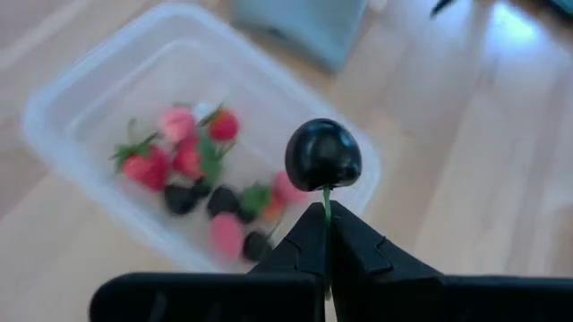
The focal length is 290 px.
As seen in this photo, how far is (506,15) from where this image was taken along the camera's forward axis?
39.8 centimetres

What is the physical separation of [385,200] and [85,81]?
245mm

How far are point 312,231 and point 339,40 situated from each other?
26.3 cm

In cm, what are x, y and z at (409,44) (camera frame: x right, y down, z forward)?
(14.1, -13.9, 33.5)

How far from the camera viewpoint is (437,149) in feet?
0.994

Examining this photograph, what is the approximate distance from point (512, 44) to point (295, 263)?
1.558 feet

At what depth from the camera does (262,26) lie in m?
0.274

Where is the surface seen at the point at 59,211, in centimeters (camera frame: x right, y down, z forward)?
(-16.5, 3.4, 20.6)

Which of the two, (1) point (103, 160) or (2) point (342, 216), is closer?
(2) point (342, 216)

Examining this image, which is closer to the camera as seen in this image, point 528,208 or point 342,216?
point 342,216

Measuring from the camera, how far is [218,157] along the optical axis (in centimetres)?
22.8

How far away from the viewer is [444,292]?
1.40 inches

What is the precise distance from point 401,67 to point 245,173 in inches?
8.41

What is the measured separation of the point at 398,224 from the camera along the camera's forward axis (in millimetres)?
268

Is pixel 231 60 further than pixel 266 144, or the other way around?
pixel 266 144

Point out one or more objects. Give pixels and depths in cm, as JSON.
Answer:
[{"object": "glossy dark round cherry-like berry", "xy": [323, 154], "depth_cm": 9.2}]

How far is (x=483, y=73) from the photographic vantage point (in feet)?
1.160

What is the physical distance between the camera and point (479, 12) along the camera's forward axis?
0.384m
